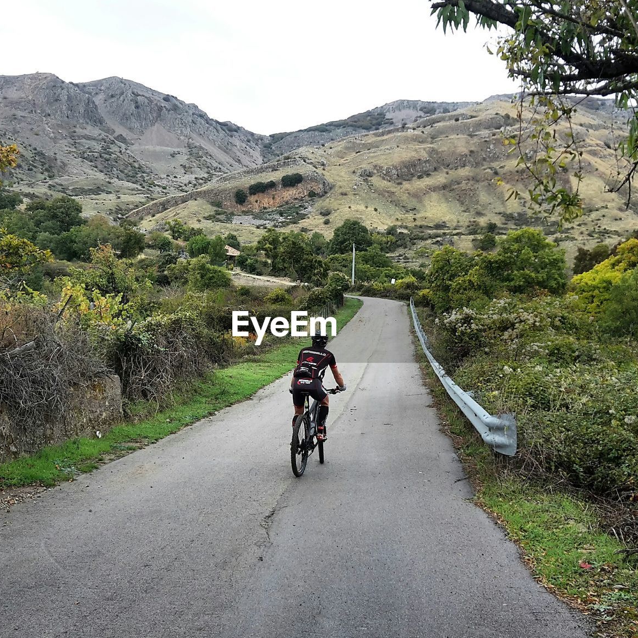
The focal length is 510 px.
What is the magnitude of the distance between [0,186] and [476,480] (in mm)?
7497

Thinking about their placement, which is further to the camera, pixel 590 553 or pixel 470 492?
pixel 470 492

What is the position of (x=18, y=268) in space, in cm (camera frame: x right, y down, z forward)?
(-410, -68, 690)

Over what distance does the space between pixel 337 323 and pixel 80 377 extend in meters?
32.2

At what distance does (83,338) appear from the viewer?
8.31 m

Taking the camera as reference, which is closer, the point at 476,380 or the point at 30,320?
the point at 30,320

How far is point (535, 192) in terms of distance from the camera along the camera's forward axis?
12.6 feet

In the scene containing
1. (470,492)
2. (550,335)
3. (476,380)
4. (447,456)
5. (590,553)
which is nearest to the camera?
(590,553)

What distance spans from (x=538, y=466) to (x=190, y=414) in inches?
285

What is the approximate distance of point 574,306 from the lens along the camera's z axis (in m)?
20.2

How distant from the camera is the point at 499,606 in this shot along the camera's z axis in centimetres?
368

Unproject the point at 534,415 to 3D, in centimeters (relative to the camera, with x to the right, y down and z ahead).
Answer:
(306, 137, 726)

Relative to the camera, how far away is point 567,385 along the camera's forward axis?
8336 mm

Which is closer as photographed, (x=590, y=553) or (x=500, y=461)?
(x=590, y=553)

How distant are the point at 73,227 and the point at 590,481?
73079 mm

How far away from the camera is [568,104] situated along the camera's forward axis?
4.33m

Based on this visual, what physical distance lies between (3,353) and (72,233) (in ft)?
207

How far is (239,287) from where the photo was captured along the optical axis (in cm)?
4316

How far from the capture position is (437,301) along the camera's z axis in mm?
24731

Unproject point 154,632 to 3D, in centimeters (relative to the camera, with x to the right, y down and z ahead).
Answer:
(-107, 204, 327)

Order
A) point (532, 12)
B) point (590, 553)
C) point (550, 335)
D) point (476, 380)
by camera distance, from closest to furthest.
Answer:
1. point (532, 12)
2. point (590, 553)
3. point (476, 380)
4. point (550, 335)

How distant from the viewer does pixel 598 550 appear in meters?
4.44

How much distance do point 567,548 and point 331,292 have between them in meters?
40.0
